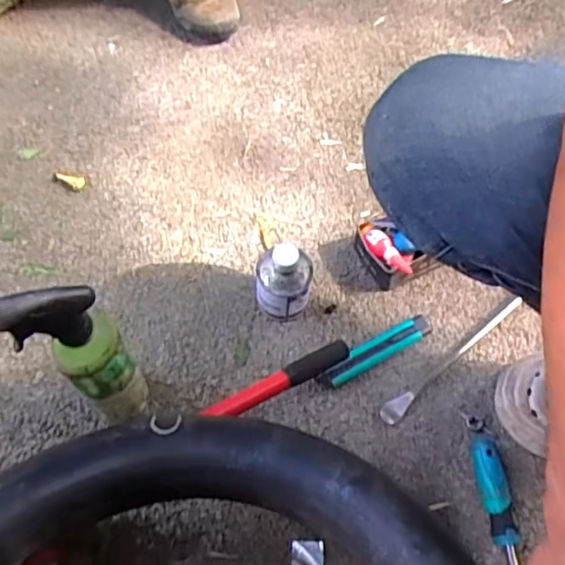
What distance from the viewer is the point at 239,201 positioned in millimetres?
786

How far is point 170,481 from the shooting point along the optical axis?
45.5 cm

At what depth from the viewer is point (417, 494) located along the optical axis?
2.017 feet

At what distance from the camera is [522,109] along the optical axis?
15.14 inches

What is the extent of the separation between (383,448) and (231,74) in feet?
1.978

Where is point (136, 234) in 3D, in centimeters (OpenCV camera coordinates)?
(-19.2, -6.3, 75.1)

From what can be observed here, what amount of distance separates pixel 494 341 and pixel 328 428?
236 mm

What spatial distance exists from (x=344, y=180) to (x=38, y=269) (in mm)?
427

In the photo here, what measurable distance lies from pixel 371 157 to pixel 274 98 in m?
0.473

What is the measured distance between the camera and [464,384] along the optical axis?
67.6cm

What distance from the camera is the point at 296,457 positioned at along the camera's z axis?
1.480 ft

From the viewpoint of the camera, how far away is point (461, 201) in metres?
0.409

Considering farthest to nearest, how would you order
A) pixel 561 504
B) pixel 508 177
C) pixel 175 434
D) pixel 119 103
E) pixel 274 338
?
pixel 119 103
pixel 274 338
pixel 175 434
pixel 508 177
pixel 561 504

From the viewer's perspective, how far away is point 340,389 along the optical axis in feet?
2.191

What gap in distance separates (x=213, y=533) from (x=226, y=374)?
0.171 m

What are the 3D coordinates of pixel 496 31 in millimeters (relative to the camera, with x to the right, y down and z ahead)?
(365, -427, 971)

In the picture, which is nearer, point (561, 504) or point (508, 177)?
point (561, 504)

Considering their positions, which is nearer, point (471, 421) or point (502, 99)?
point (502, 99)

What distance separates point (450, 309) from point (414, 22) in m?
0.536

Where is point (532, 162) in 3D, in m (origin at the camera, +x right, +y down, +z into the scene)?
(0.168, -0.081, 0.383)

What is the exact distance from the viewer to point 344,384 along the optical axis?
0.669 metres

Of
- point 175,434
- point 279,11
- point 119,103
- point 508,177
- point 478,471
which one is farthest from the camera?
point 279,11
